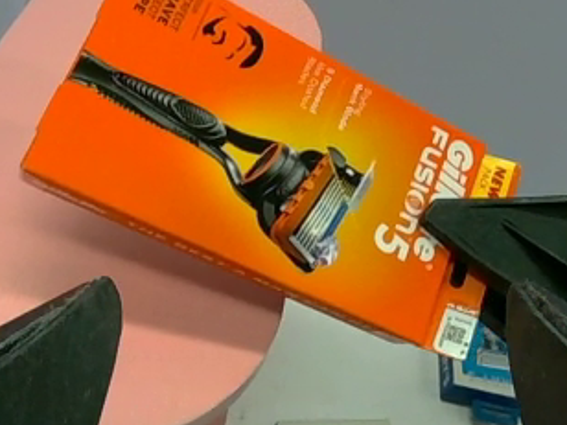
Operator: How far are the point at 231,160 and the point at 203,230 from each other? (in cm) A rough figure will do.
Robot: 3 cm
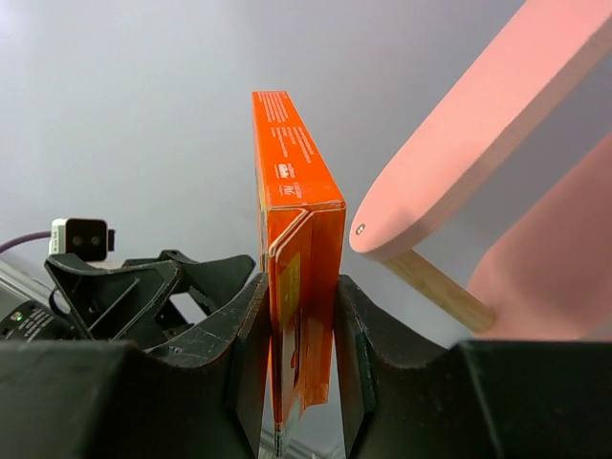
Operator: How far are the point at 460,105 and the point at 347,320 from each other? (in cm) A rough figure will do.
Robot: 30 cm
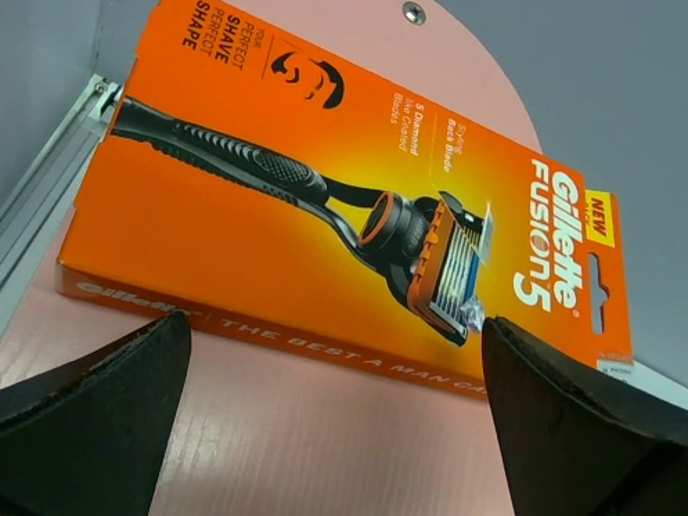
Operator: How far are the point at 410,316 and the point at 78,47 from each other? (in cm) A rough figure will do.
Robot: 45 cm
